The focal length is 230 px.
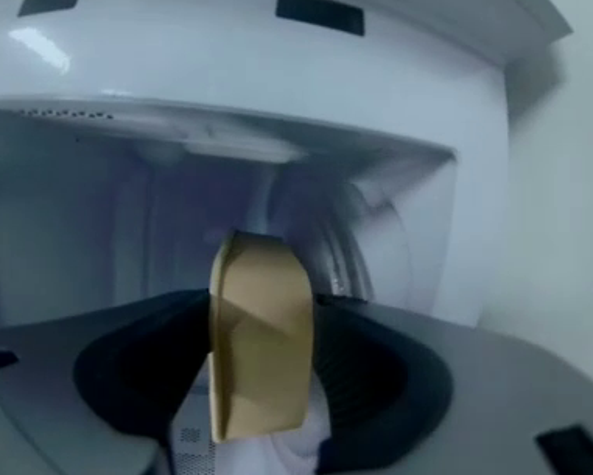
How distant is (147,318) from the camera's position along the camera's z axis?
6.5 cm

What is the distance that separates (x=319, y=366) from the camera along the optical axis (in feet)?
0.362

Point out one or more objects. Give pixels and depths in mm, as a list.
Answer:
- food container (259, 352): 100 mm

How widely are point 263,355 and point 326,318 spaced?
0.031m

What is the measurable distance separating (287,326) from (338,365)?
27 millimetres

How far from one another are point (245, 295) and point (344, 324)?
4.1 centimetres

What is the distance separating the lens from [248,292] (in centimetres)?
10.0

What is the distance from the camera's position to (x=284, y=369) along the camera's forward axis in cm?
10.3

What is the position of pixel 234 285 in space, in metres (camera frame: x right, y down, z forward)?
(-0.026, 0.021, 0.099)

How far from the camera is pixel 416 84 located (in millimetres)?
66

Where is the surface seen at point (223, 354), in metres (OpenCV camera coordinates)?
(-0.029, 0.050, 0.094)

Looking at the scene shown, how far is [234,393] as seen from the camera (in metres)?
0.095

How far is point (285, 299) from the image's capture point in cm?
10.5

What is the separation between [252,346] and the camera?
0.326ft
